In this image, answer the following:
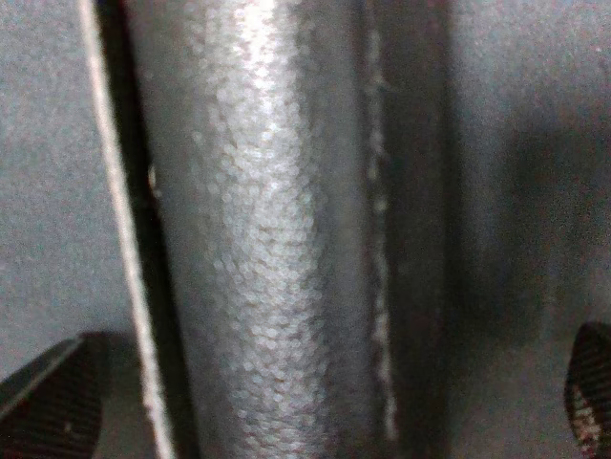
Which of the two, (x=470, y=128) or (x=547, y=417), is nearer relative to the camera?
(x=470, y=128)

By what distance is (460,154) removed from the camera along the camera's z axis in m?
0.12

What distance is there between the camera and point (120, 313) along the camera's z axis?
0.13 metres

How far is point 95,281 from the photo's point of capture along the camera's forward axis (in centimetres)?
12.8

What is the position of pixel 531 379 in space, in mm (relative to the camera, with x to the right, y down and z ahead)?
(54, 37, 141)

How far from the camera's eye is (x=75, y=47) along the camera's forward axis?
11.3 centimetres

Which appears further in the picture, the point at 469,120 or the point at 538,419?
the point at 538,419

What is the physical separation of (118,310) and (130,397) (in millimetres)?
21

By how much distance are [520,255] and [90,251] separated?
0.312 feet

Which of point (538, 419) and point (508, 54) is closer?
point (508, 54)

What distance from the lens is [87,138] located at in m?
0.12

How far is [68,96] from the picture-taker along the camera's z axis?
116mm

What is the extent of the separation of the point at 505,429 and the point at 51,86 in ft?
0.42

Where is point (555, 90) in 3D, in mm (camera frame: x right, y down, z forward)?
(53, -29, 124)

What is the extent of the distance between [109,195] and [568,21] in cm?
10.1

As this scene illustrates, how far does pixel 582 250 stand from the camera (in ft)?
0.43

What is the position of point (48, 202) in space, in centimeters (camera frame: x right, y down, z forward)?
(-5.4, -0.5, 12.2)

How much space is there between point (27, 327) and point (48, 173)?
3.6cm

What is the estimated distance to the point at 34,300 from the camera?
0.13 m

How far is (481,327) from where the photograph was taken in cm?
13.6

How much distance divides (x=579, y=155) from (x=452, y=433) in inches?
2.82
